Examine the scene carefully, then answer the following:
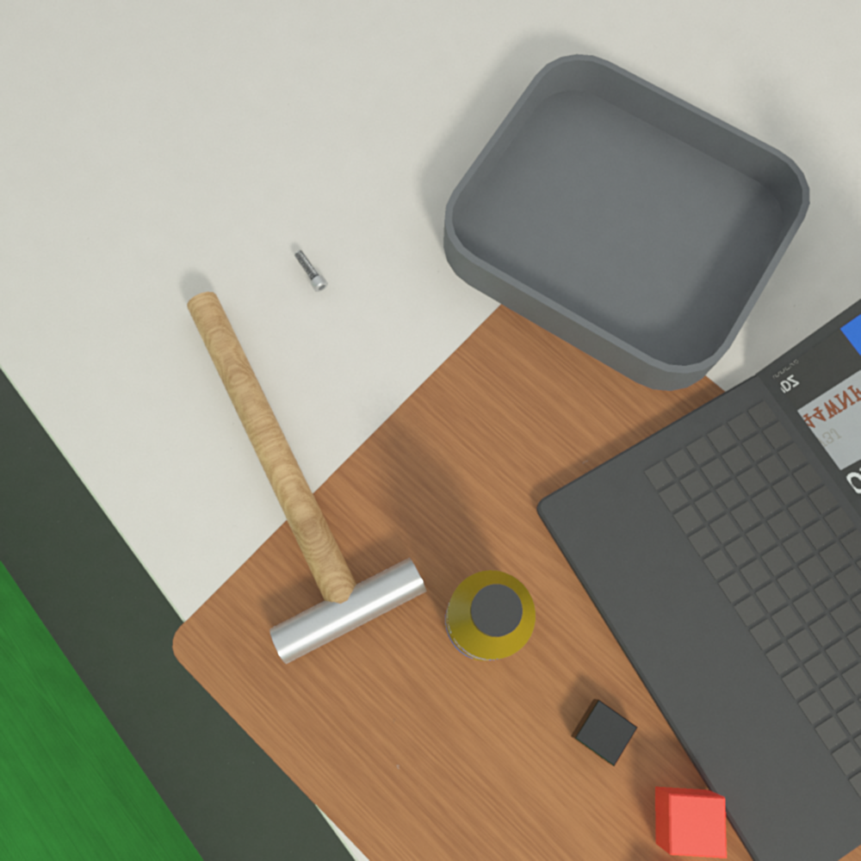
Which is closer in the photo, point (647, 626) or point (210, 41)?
point (647, 626)

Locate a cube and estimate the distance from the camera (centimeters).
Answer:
(690, 822), 54.4 centimeters

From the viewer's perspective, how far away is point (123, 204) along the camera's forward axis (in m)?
0.70

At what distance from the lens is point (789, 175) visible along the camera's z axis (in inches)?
26.60

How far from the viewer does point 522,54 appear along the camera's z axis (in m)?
0.74

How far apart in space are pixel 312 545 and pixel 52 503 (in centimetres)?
88.5

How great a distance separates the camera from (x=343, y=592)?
0.59 m

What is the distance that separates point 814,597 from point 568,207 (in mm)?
356

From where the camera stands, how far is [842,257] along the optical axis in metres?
0.69

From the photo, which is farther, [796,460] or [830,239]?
[830,239]

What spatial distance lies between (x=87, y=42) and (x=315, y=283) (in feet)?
1.04

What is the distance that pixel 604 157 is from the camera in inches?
28.11

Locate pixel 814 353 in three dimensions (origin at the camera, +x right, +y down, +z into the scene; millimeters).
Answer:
(279, -56, 615)

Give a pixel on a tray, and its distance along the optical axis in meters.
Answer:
[624,220], 0.698 meters

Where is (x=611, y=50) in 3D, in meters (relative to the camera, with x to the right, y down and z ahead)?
(0.160, -0.336, 0.747)

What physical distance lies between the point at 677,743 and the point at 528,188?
0.44 meters

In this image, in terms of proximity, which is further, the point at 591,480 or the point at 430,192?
the point at 430,192

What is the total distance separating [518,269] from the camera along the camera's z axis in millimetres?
685

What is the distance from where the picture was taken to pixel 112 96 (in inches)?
28.79
